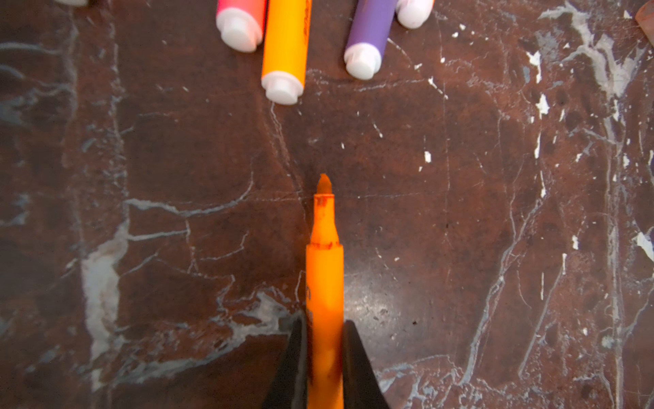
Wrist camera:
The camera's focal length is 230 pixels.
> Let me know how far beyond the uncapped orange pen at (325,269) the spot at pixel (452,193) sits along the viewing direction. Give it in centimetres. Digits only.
3.6
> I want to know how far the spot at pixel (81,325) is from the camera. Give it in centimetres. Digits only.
7.8
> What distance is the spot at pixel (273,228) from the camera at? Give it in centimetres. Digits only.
9.3
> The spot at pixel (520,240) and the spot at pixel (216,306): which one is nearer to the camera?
spot at pixel (216,306)
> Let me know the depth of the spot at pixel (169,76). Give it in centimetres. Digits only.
8.3
